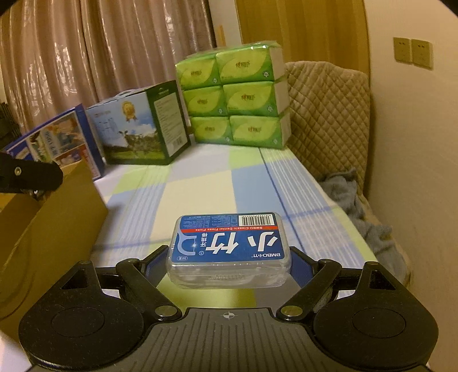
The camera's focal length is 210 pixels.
Prompt: distance the grey cloth seen at column 339, row 186 and the blue label seen at column 209, row 238
Roughly is fine. Spell it out.
Response: six hundred eighty-six millimetres

Prompt: Distance from camera: which is greater, the grey cloth seen at column 339, row 186 or the blue label seen at column 209, row 238?
Response: the grey cloth

Prompt: How long is the blue label seen at column 209, row 238, measured along its longest visible side? Roughly is fine. Spell it out.
Response: sixty-six millimetres

